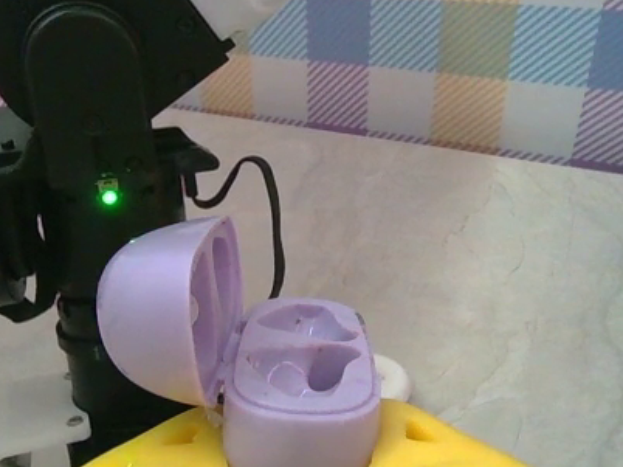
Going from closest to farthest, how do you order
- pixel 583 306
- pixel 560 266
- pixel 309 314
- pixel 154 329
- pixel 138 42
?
pixel 154 329, pixel 309 314, pixel 138 42, pixel 583 306, pixel 560 266

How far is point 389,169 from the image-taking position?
0.695 meters

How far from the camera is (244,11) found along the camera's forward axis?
194 mm

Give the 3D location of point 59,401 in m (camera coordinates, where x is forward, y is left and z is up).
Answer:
(0.250, 0.104, -0.069)

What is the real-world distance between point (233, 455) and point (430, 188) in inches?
23.54

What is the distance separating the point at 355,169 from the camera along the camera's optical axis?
0.696 m

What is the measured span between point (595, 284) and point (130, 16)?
0.442 m

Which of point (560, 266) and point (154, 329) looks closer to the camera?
point (154, 329)

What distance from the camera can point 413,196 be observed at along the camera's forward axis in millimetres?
637

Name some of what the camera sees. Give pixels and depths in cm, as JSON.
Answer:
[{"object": "purple case", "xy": [296, 425], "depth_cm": 6.9}]

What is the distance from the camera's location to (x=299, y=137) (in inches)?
30.62

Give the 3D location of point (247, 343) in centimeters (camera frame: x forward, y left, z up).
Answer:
(8.4, 0.9, -1.5)

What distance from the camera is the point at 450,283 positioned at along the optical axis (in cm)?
50.7

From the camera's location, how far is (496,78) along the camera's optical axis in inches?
29.07

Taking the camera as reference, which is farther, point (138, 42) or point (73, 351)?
point (73, 351)

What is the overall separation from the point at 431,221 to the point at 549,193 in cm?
14.3

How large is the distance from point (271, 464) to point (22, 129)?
0.186 metres

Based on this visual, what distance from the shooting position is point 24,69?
0.178 meters
